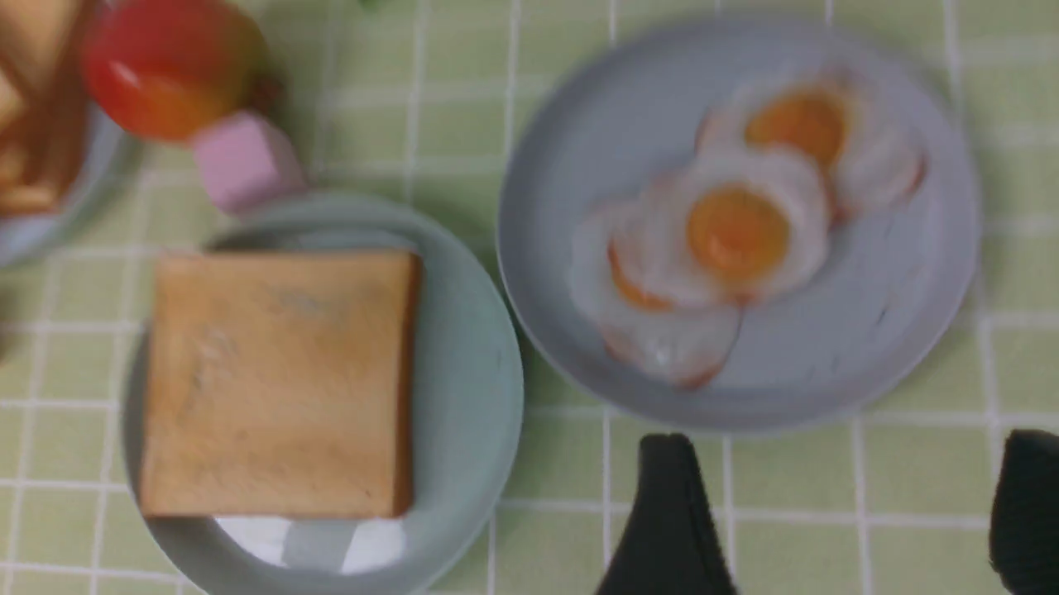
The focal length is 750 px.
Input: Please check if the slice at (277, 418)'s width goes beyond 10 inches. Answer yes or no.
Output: no
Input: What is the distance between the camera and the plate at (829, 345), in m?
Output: 0.294 meters
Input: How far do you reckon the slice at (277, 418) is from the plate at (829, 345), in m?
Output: 0.226 meters
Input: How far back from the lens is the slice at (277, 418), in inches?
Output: 12.4 inches
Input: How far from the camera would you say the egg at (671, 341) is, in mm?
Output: 305 millimeters
